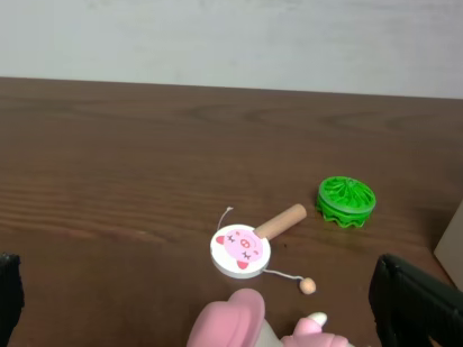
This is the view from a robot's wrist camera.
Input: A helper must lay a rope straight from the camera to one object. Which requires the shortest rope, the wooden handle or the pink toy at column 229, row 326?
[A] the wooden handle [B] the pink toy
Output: [B] the pink toy
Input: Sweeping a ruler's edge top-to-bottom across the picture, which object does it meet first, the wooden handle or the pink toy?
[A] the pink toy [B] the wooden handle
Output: [B] the wooden handle
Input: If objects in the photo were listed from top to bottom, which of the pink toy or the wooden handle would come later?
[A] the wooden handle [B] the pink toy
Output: [B] the pink toy
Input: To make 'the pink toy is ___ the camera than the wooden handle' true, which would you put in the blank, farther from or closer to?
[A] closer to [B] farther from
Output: [A] closer to
